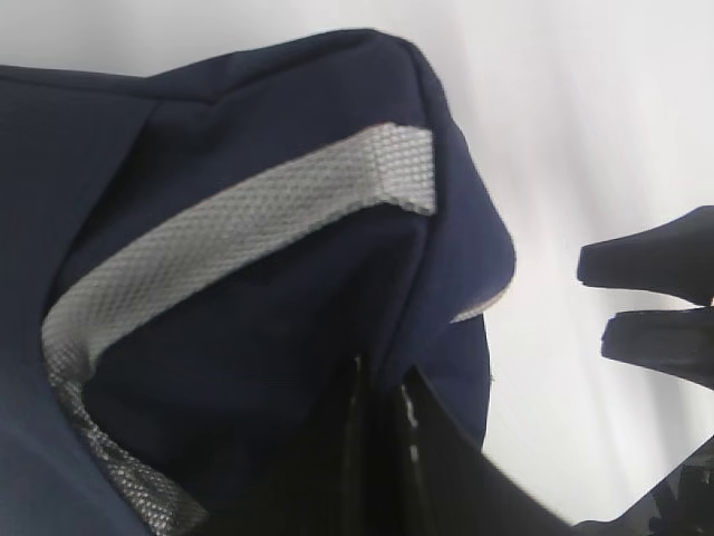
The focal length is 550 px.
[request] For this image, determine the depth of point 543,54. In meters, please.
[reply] Approximately 0.43 m.
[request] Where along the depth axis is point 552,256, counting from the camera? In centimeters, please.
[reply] Maybe 44 cm.
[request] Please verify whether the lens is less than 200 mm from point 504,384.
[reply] Nope
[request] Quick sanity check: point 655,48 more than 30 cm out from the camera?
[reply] Yep
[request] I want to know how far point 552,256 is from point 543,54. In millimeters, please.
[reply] It comes to 157 mm.
